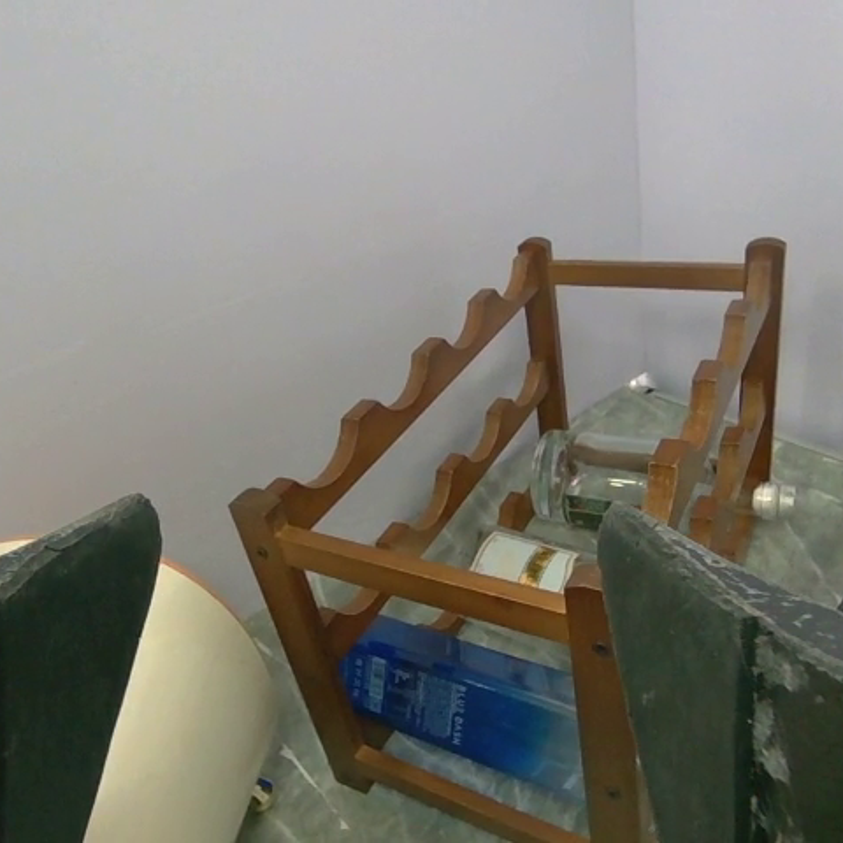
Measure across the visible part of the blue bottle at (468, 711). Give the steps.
Real size ≈ 7.3 cm
Endpoints: (454, 752), (491, 650)
Size in the image = sqrt((491 - 454)^2 + (752 - 650)^2) = 109 px
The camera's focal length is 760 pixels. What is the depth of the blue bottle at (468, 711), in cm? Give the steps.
Distance from the camera = focal length * real size / size in the image = 760 * 7.3 / 109 = 50.9 cm
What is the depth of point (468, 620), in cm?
68.0
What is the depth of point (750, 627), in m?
0.09
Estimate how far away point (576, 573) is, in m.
0.34
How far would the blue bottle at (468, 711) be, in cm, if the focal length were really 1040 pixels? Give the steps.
Distance from the camera = focal length * real size / size in the image = 1040 * 7.3 / 109 = 69.7 cm
